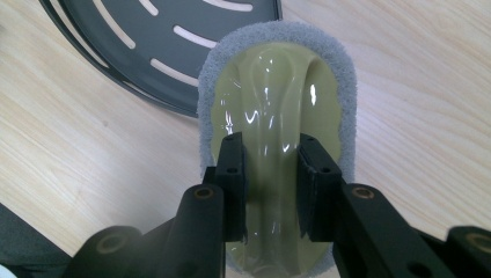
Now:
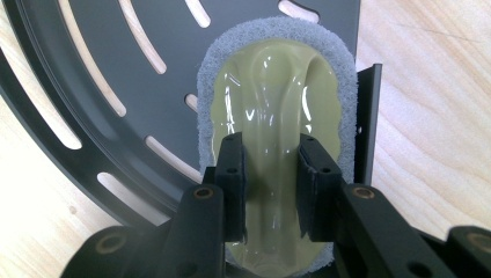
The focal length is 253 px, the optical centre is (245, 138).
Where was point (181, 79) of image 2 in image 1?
[168, 16]
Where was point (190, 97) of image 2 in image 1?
[176, 27]
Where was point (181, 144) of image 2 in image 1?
[174, 59]
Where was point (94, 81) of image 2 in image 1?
[112, 29]
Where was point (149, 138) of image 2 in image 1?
[153, 60]
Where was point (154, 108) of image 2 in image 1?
[153, 39]
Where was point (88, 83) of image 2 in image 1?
[108, 31]
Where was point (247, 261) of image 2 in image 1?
moved
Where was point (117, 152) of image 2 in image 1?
[132, 73]
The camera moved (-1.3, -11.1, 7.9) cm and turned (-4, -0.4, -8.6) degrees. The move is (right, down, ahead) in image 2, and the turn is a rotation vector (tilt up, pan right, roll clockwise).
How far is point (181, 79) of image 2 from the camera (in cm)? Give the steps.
In image 1: (168, 16)
Lens distortion: small
Without the rotation = (168, 16) rotated by (4, 0.4, 8.6) degrees = (188, -17)
Shift in y = -17 - 79 = -96 px
Pixels from centre = -17 - 138 = -155 px
Depth = (focal length * move down - pixels from centre * move ahead) / shift = (253 * (-11.1) - (-155) * 7.9) / (-96) = (-2808.3 - (-1224.5)) / (-96) = -1583.8 / (-96) = 16.5 cm
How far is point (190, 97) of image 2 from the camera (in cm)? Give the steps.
In image 1: (176, 27)
Lens distortion: small
Without the rotation = (176, 27) rotated by (4, 0.4, 8.6) degrees = (195, -4)
Shift in y = -4 - 97 = -101 px
Pixels from centre = -4 - 138 = -142 px
Depth = (focal length * move down - pixels from centre * move ahead) / shift = (253 * (-11.1) - (-142) * 7.9) / (-101) = (-2808.3 - (-1121.8)) / (-101) = -1686.5 / (-101) = 16.7 cm
